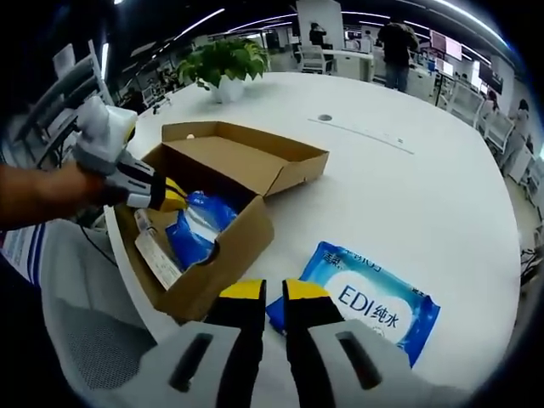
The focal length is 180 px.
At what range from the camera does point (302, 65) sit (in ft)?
8.528

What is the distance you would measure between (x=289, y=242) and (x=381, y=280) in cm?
12.8

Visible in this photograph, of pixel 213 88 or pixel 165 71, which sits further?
pixel 165 71

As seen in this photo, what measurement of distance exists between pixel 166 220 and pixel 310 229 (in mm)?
253

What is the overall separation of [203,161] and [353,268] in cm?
23.4

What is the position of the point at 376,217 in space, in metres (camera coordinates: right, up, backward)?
(0.153, -0.024, -0.233)

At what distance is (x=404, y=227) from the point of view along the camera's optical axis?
0.696 feet

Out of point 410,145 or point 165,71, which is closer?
point 410,145

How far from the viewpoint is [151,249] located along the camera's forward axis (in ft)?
0.593

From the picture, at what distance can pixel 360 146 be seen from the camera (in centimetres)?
34.1

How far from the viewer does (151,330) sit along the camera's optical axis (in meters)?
0.164

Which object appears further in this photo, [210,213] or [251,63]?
[251,63]

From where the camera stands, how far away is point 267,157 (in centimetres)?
31.9

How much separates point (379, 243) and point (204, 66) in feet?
2.441

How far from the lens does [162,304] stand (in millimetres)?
117

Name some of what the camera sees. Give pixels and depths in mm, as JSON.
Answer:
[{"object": "round white table", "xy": [409, 128], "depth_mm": 376}, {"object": "brown cardboard shoe box", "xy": [222, 254], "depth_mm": 159}]

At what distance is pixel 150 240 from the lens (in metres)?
0.190

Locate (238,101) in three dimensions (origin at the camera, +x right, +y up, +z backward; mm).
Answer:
(-140, 407, -643)
